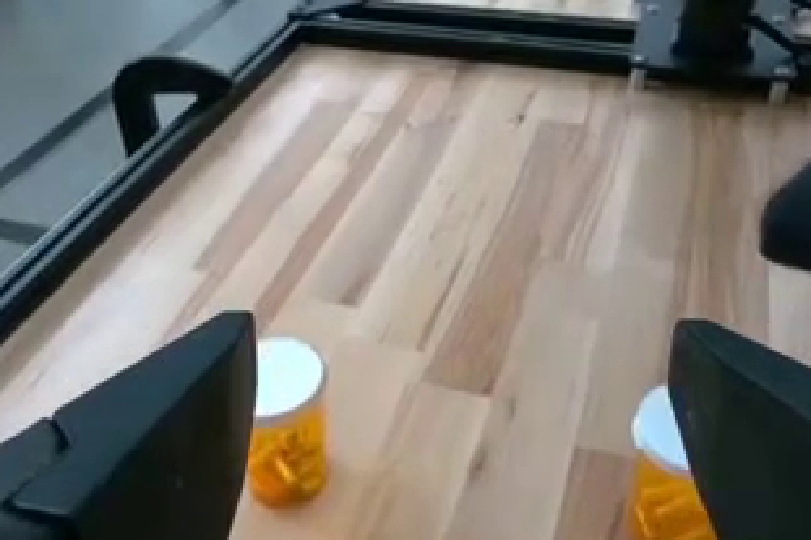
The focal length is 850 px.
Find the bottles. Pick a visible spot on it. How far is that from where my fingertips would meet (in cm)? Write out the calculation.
Where the fingertips would meet: pixel (478, 363), depth ~ 11.0 cm
Bottles: pixel (285, 423), depth ~ 34.5 cm
Forward = object depth - fingertip depth = 34.5 - 11.0 = 23.5 cm
Right of the fingertips ~ -5.7 cm
Down from the fingertips ~ 6.6 cm
Straight-line distance = sqrt(forward**2 + right**2 + down**2) = sqrt(23.5**2 + (-5.7)**2 + 6.6**2) = 25.1 cm
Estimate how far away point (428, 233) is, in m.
0.54
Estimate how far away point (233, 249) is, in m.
0.54
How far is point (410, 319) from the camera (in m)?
0.47
